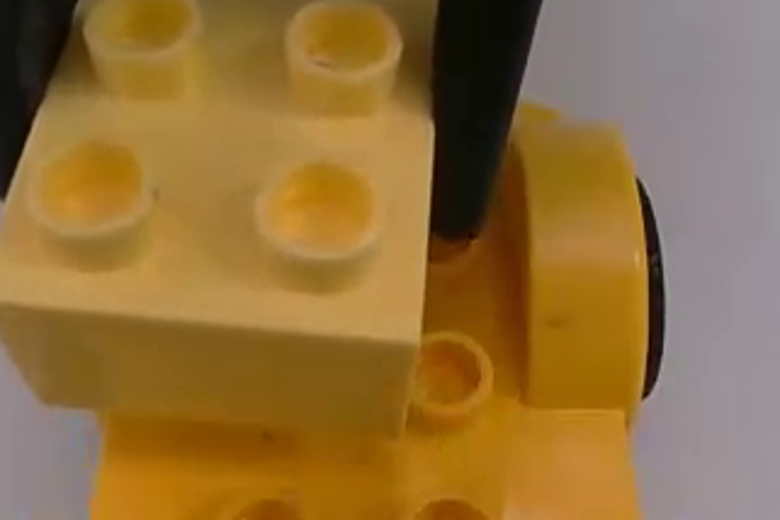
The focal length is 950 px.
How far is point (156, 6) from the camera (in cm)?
8.1
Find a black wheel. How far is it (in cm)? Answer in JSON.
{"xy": [654, 290], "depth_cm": 9.6}
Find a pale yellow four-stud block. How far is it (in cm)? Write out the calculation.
Position in the image: (232, 176)
Edges: (18, 176), (429, 212)
Span in pixels = sqrt((429 - 18)^2 + (212 - 176)^2) = 413 px
True span ≈ 3.2 cm
Distance = focal length * true span / span in pixels = 950 * 3.2 / 413 = 7.4 cm
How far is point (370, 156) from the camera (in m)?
0.076
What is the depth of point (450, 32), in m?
0.075
